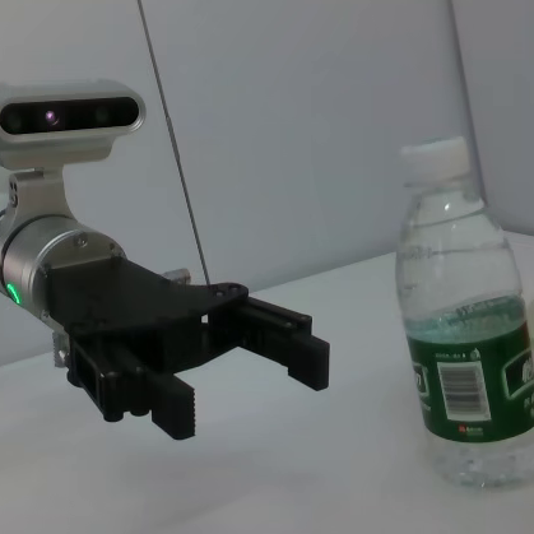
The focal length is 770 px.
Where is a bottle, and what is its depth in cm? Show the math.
Position in the image: (461, 331)
Opposite edges: (430, 144), (498, 486)
Apparent size = √((498 − 430)² + (486 − 144)²) = 349 px
Real size ≈ 17.5 cm
Distance = focal length × real size ÷ apparent size = 770 × 17.5 ÷ 349 = 38.6 cm
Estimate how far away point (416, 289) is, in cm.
39.1
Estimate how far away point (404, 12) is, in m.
0.872
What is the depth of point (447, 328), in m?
0.381
